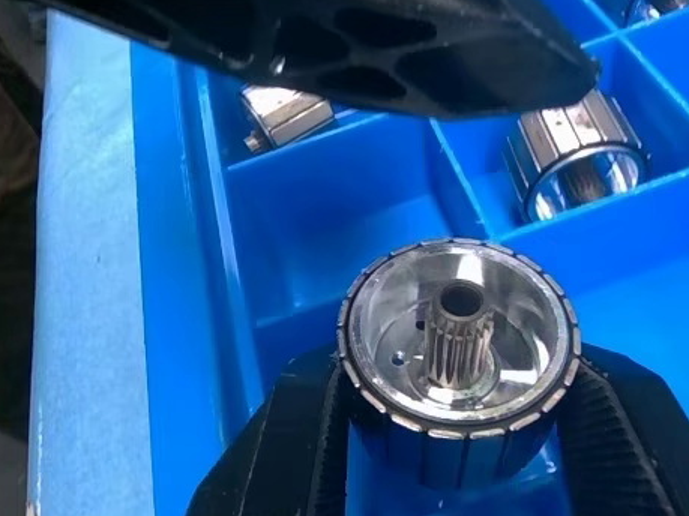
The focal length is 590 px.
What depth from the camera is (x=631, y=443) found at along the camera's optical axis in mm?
64

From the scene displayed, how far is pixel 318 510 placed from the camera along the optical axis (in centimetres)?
6.2

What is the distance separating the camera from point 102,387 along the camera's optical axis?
14.7 centimetres

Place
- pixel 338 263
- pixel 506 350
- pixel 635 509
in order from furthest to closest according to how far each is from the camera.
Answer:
1. pixel 338 263
2. pixel 506 350
3. pixel 635 509

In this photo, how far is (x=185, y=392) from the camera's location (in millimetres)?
113

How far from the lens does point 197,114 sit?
16.0 cm

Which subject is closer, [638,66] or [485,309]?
[485,309]

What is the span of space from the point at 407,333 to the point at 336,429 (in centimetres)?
2.0

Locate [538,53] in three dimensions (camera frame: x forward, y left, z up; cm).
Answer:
(7.3, -2.4, 2.5)

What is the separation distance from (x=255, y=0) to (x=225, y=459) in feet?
0.169

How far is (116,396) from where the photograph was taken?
14.5cm

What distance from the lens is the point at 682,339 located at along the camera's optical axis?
125 mm

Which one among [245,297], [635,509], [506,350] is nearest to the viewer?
[635,509]

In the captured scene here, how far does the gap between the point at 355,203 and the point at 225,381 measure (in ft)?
0.214

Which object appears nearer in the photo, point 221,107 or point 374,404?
point 374,404

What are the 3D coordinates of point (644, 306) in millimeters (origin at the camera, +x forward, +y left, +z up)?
(132, -69, -11)

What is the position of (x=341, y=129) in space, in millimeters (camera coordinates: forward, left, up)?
(140, 0, 30)

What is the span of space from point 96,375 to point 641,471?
129 millimetres

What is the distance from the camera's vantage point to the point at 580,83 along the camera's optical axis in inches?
3.05

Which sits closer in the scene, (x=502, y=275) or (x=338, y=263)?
(x=502, y=275)

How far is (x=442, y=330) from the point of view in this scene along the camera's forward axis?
82 mm

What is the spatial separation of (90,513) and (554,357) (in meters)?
0.106
